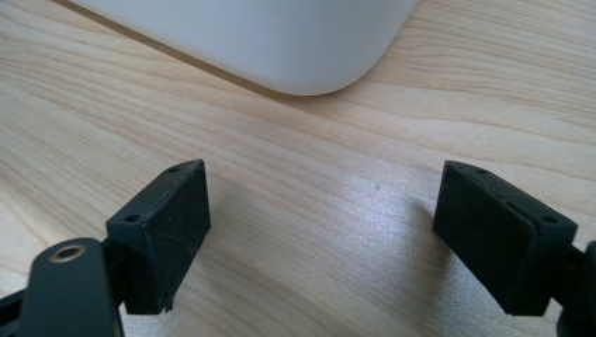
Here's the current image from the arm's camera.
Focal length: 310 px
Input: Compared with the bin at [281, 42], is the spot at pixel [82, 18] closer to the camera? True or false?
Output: False
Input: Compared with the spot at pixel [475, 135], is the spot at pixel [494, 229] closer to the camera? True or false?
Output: True
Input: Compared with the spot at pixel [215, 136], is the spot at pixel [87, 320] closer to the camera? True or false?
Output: True
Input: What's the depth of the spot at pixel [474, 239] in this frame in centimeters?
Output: Around 7 centimeters
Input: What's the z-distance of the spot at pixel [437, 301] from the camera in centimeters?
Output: Around 9 centimeters
